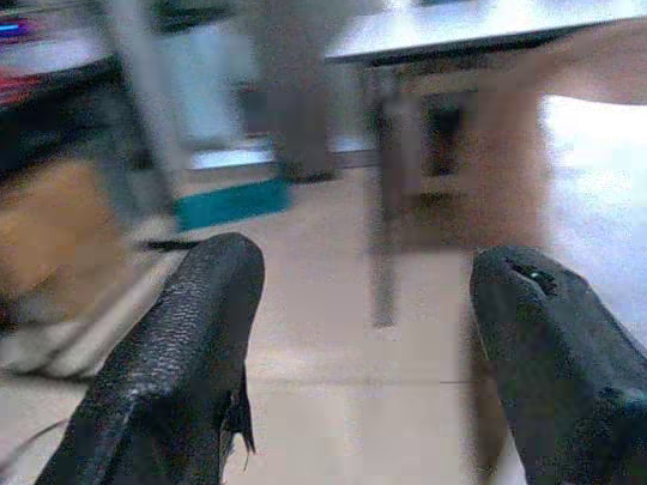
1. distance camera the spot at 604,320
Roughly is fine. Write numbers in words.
Three inches
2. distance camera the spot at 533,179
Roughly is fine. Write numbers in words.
Twenty-three inches
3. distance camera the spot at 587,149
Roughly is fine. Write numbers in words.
Twenty-six inches
